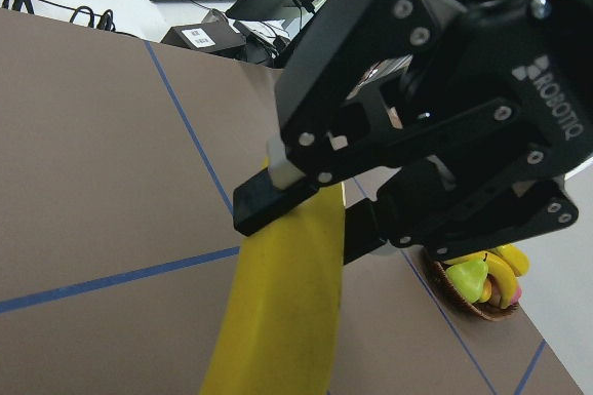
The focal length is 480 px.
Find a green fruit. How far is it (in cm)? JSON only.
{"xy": [468, 276], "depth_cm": 94.0}
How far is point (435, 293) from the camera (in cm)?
91.4
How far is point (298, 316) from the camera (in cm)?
17.0
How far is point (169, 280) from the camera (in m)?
0.528
